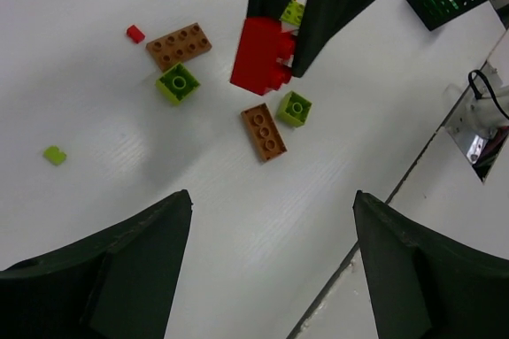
1. Assess: is the yellow-green square brick near <175, 84> too wide for a finger spread of 0.6 inches? Answer in JSON.
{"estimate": true}
2. Relative position in the image: is the yellow-green square brick near <175, 84> right or left of the large red lego near <260, 71>? Answer in JSON.
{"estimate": "left"}
3. Would you say the large red lego near <260, 71> is narrower than 0.5 inches? Answer in JSON.
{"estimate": false}
